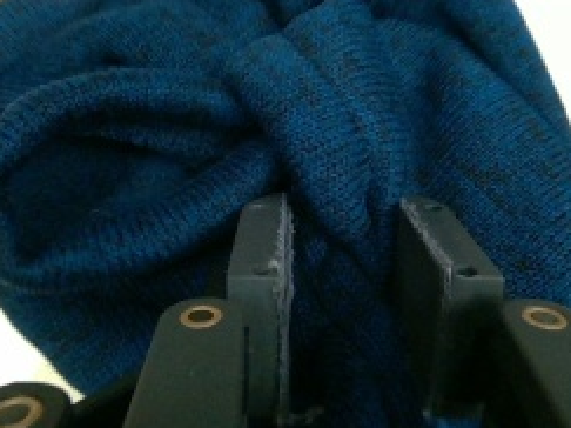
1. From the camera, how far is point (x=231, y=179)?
9.8 centimetres
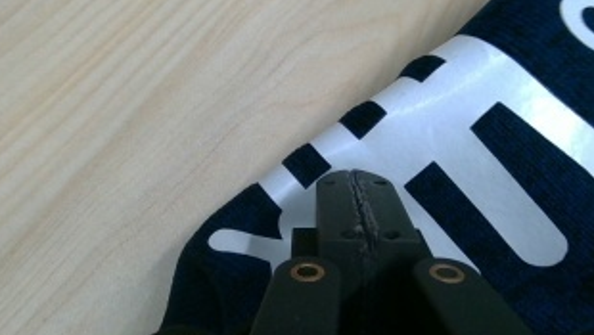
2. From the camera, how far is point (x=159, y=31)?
15.9 centimetres
